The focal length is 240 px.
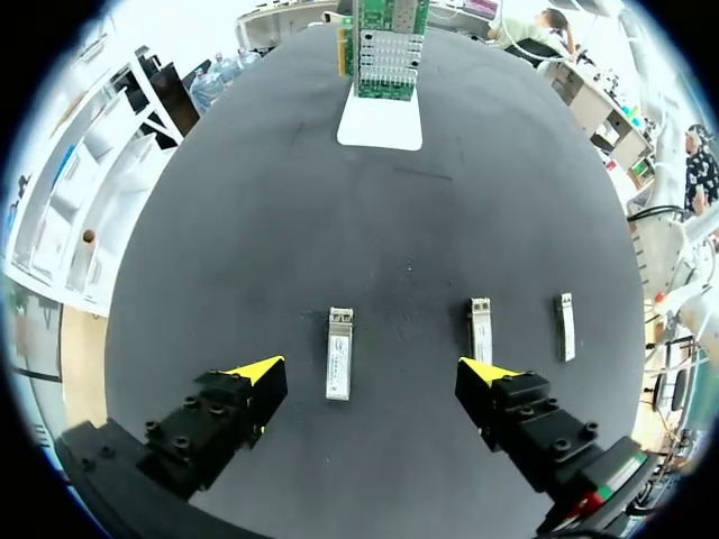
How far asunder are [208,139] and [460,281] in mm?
315

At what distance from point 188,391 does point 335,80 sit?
1.271ft

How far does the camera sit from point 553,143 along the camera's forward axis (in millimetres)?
229

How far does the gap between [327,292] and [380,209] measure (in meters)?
0.074

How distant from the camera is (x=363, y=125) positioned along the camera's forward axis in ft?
0.658

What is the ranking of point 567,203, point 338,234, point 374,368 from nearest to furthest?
1. point 374,368
2. point 338,234
3. point 567,203

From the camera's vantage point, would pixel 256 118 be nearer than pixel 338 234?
No

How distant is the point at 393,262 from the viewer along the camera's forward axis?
162 mm

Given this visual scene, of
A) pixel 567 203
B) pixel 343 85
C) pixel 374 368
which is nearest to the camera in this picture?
pixel 374 368

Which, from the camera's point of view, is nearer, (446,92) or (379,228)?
(379,228)

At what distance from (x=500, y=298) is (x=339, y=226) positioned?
13.1cm

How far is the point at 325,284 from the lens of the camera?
0.509 ft

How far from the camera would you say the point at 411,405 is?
13.2 centimetres

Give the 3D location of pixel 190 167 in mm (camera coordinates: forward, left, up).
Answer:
(188, 203, 121)

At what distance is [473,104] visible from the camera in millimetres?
236

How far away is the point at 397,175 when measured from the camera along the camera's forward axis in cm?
18.6

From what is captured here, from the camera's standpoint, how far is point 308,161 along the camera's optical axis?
7.44 inches

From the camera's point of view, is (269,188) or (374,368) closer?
(374,368)

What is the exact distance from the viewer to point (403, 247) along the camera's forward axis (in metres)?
0.165

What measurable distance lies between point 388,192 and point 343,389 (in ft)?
0.479

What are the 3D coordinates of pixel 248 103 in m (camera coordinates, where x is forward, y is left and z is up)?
(0.225, 0.164, 0.230)

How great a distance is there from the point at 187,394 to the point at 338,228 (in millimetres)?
179

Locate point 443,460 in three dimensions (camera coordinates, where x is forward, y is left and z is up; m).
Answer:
(0.118, -0.049, -0.127)
